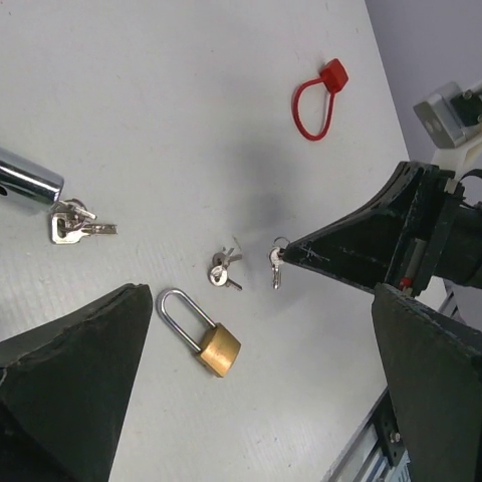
Horizontally in the camera view, the space between the small key at x=60, y=220 and the brass padlock lies on which side of the small key at x=60, y=220, right or left? Answer: right
As a shutter curtain closes across the frame starting from the left, which is hidden last, the brass padlock or the small key at x=60, y=220? Answer: the brass padlock
